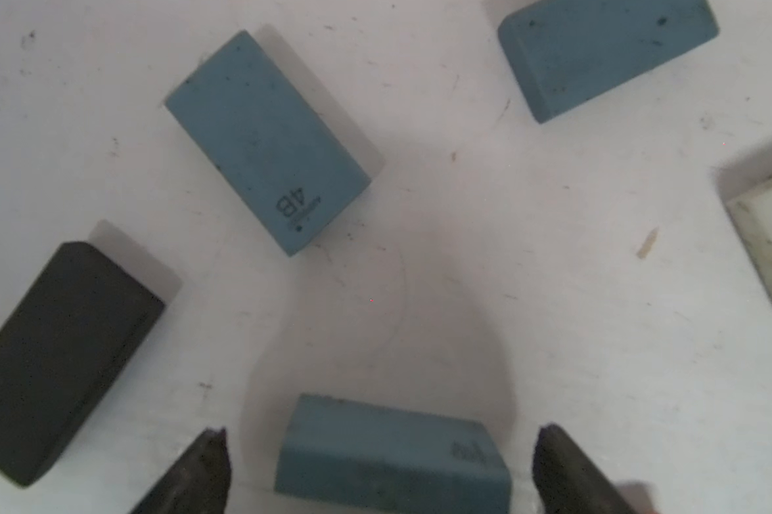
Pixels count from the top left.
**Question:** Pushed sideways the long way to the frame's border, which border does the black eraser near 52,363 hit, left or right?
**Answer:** right

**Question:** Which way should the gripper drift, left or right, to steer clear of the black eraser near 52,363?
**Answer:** right

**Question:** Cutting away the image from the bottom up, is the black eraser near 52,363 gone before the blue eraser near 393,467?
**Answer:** no

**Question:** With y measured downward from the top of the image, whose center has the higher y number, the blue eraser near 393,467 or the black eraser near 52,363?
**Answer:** the blue eraser

